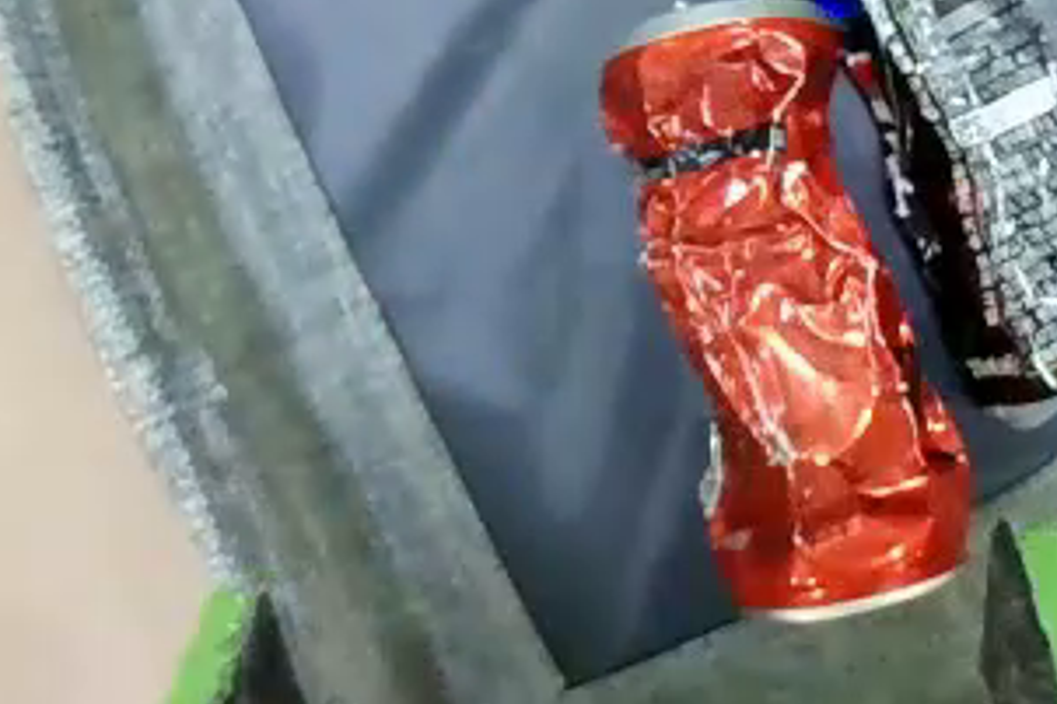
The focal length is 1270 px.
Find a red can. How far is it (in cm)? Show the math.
Pixel: (845, 478)
Edges: (712, 6), (867, 607)
Apparent size = sqrt((867 - 712)^2 + (607 - 6)^2) = 621 px
True size: about 12.3 cm
Distance = focal length * true size / apparent size = 1270 * 12.3 / 621 = 25.2 cm
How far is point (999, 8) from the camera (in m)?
0.245
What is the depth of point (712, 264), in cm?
24.8
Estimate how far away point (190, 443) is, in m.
0.226
